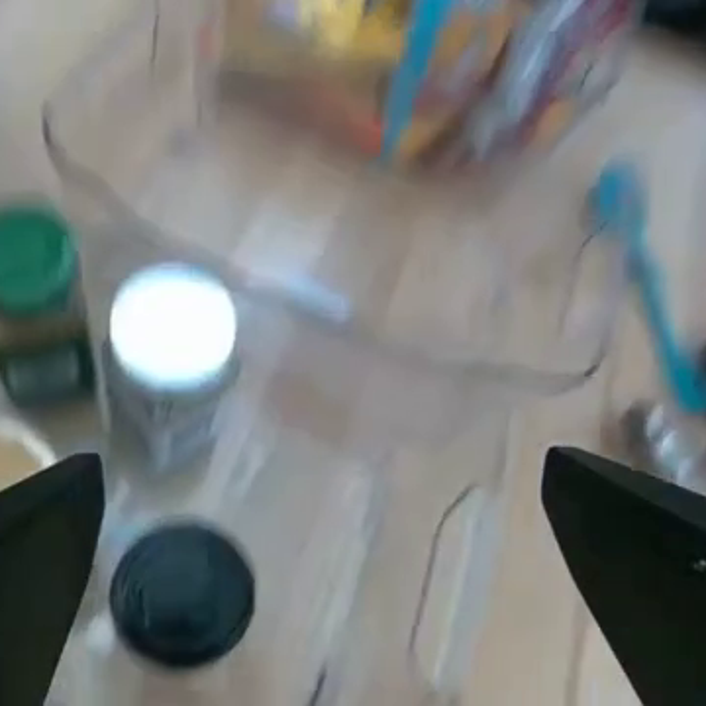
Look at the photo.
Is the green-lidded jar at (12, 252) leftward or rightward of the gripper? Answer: Confirmed: left.
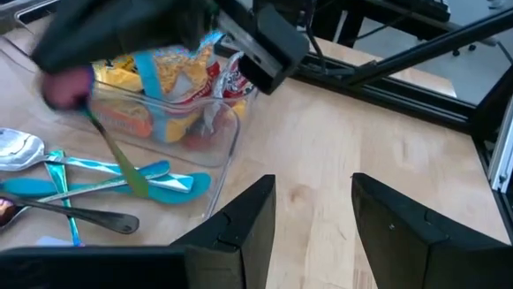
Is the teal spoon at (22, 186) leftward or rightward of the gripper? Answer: Confirmed: left.
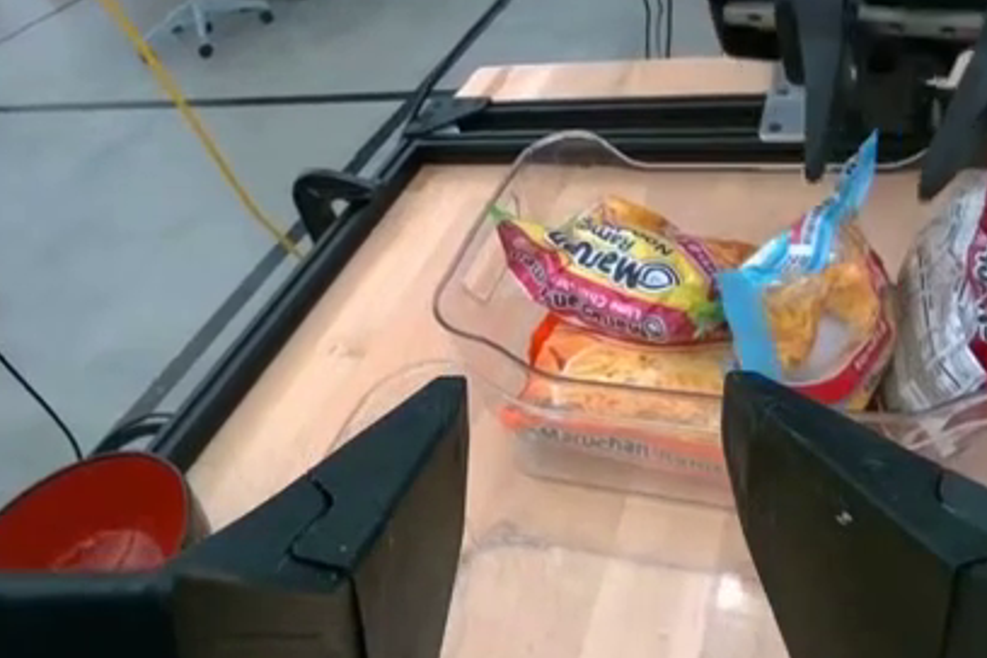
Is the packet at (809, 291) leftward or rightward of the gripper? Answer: Confirmed: right.
